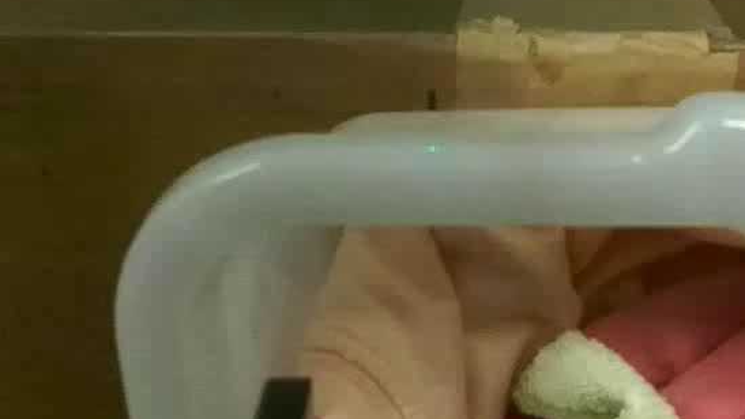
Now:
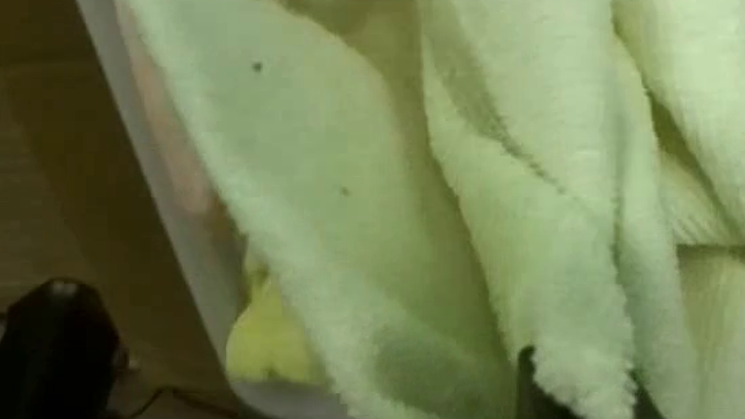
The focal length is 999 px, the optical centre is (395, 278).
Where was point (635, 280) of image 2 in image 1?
out of view
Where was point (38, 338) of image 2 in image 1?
out of view
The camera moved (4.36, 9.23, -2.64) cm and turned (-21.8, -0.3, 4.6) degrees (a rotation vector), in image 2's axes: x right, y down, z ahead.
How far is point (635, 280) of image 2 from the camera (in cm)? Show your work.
Same point in image 1: out of view, so can't triangulate
Depth ≈ 15.4 cm
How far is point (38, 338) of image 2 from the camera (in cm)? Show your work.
Same point in image 1: out of view, so can't triangulate
Depth ≈ 90.9 cm
